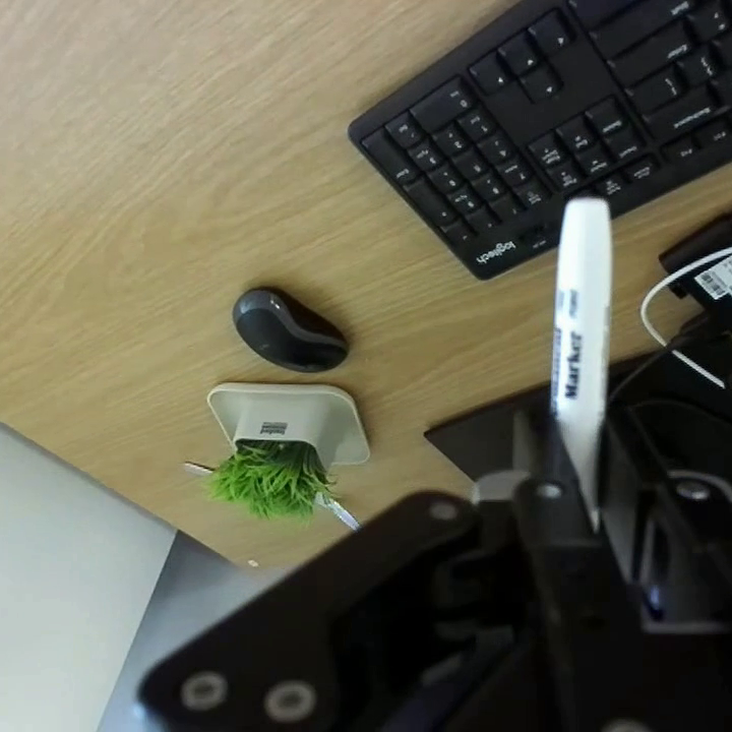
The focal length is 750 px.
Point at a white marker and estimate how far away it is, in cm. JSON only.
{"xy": [581, 349], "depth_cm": 15.8}
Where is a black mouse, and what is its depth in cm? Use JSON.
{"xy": [291, 337], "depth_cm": 59.0}
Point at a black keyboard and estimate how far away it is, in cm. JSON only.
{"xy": [598, 98], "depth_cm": 41.6}
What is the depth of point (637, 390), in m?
0.61
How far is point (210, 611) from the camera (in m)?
1.09
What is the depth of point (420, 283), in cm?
57.0
